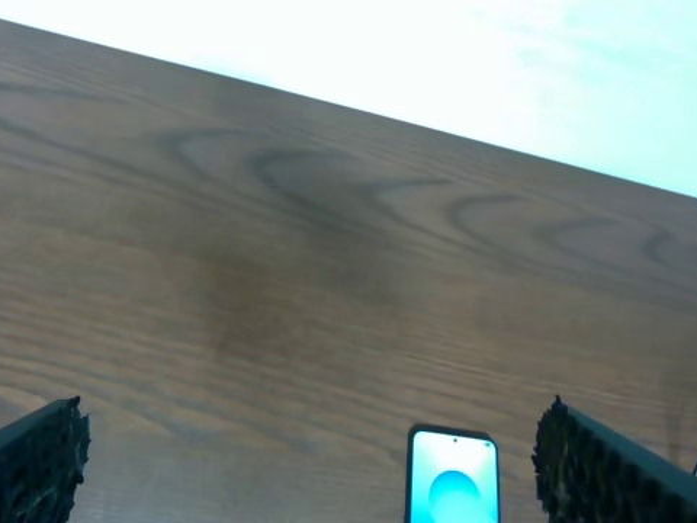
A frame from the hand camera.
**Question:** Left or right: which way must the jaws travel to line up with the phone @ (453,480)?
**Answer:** Relative to the gripper, the phone @ (453,480) is on the right.

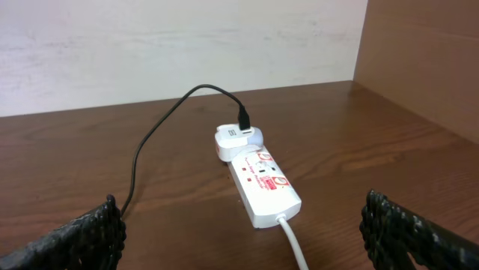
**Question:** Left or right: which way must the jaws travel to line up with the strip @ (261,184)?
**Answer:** Relative to the gripper, the strip @ (261,184) is on the right.

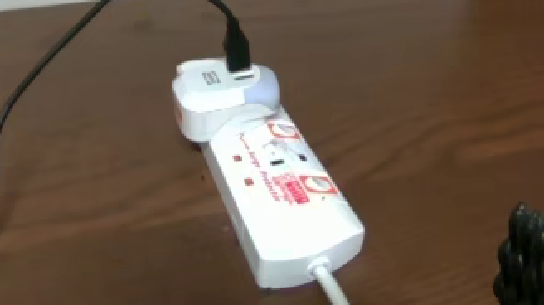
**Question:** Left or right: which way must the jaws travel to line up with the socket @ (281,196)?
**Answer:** Relative to the gripper, the socket @ (281,196) is on the right.

